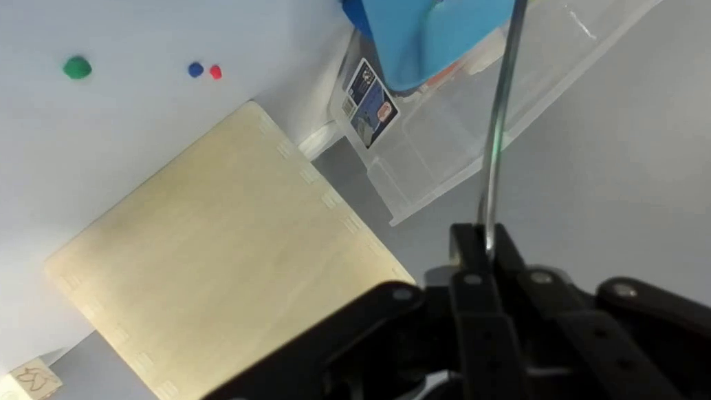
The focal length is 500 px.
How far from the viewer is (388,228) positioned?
0.589 m

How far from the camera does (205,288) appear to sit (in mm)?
277

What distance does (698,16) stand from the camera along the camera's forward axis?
0.743 metres

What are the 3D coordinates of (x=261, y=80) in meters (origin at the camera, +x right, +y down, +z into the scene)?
(-0.051, -0.065, 0.277)

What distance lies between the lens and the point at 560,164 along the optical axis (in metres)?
0.644

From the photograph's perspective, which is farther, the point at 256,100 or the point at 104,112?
the point at 256,100

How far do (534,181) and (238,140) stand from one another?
0.456m

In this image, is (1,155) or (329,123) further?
(329,123)

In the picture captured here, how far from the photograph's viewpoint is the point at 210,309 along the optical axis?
27.6cm

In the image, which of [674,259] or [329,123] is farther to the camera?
[674,259]

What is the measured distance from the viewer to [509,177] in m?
0.630

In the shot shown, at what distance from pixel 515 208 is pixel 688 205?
25.4cm

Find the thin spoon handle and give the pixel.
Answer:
(507, 80)

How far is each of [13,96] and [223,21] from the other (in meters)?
0.076

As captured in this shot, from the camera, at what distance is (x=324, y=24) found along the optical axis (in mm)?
274

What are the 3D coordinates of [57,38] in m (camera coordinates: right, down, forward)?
(-0.081, -0.044, 0.144)

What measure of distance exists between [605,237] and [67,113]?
0.625m

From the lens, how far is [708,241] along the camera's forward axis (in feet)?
2.113
